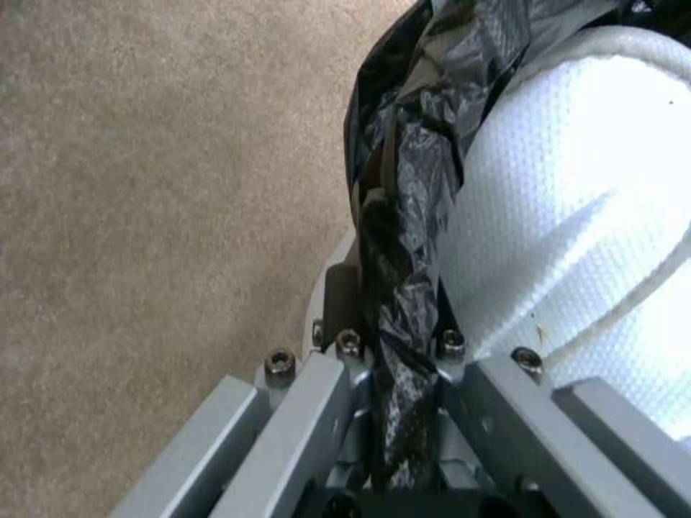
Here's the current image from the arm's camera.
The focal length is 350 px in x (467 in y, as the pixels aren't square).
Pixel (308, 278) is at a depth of 35 cm.
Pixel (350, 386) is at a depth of 9 cm.
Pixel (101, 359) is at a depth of 27 cm.
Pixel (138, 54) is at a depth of 33 cm.
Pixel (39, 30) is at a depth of 30 cm.
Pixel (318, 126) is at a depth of 40 cm.
